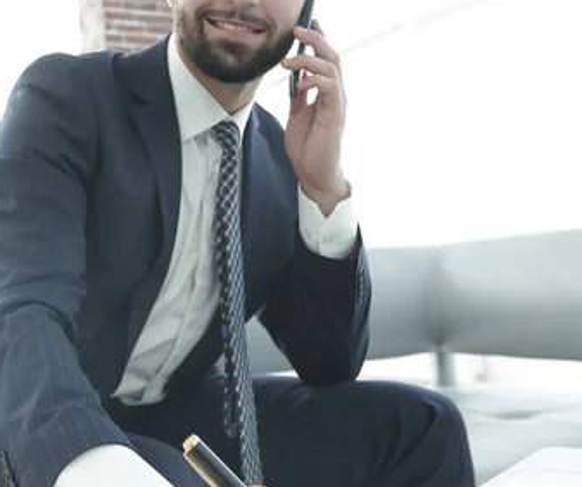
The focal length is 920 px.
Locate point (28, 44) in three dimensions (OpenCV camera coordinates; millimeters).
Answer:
(-2121, -1618, 7690)

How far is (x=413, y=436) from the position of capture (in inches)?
53.4

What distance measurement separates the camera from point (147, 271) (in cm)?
130

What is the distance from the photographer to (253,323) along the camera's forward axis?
83.1 inches

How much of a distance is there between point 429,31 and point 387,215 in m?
1.24

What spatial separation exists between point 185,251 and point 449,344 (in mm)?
1307

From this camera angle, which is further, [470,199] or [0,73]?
[0,73]

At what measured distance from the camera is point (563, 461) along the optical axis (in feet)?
3.44

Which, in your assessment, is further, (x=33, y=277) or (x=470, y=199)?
(x=470, y=199)

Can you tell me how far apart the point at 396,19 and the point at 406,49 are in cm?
28

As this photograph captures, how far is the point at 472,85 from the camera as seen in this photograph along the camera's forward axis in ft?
17.2

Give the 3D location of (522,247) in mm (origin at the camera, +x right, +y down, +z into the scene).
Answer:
(575, 11, 2242)

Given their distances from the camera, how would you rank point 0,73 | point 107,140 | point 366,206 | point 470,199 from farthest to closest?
point 0,73, point 366,206, point 470,199, point 107,140

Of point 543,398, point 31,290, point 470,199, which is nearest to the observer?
point 31,290

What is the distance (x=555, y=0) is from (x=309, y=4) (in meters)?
3.47

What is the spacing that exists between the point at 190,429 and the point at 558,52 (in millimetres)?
3753

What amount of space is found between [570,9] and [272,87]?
353 centimetres

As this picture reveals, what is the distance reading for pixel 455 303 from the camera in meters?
2.41

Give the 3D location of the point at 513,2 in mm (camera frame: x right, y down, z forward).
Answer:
(1211, -1311, 4927)

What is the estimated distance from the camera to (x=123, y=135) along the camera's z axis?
1289 mm

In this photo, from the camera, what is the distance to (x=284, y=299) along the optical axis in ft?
5.00

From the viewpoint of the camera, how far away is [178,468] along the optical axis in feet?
3.63

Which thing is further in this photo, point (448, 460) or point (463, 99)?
point (463, 99)
